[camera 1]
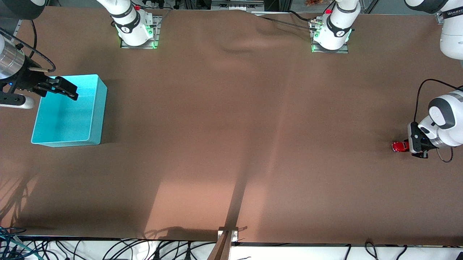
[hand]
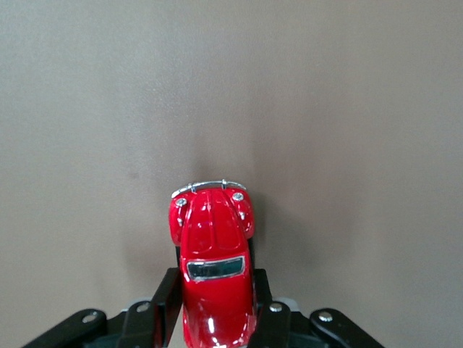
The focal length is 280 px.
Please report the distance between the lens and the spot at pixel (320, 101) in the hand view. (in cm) about 16.3 centimetres
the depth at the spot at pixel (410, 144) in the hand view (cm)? about 17.0 centimetres
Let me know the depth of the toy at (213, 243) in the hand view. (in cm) about 14.0 centimetres
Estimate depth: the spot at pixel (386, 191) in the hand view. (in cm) about 17.3 centimetres
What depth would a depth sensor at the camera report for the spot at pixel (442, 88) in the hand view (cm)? about 16.6 centimetres
